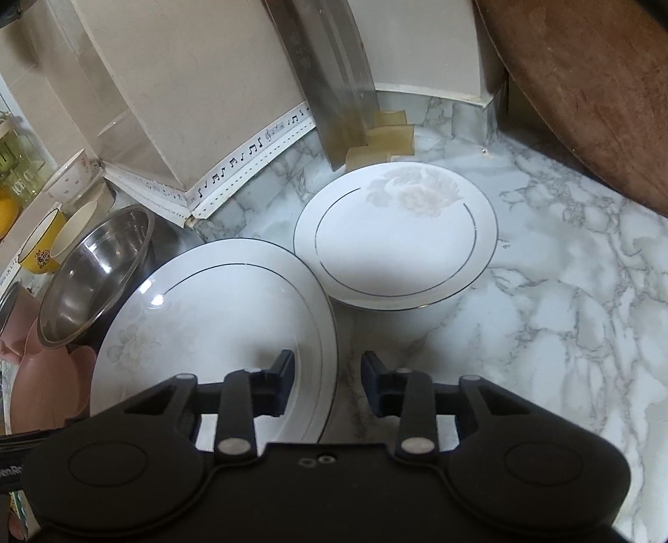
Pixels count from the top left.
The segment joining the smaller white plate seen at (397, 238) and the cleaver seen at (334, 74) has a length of 17.4 cm.
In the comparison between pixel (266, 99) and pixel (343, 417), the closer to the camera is pixel (343, 417).
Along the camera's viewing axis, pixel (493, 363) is 16.4 cm out.
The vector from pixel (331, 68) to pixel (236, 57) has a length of 9.5 cm.
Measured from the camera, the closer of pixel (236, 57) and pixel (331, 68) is pixel (236, 57).
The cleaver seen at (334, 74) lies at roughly 25.3 cm from the camera.
